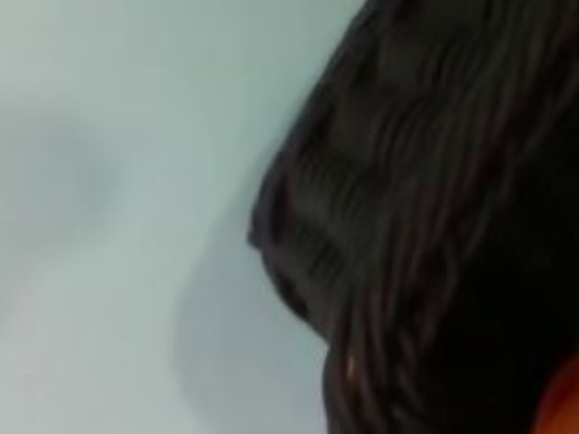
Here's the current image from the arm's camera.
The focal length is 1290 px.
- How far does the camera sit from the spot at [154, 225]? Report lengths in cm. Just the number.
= 29.2
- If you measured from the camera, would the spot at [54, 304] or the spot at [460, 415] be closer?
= spot at [460, 415]
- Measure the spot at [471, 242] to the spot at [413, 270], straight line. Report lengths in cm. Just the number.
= 1.0
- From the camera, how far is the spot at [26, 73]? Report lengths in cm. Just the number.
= 27.4
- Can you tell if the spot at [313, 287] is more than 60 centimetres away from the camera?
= No.
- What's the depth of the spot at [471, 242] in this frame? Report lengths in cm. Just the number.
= 20.8
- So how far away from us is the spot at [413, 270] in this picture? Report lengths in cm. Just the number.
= 20.8
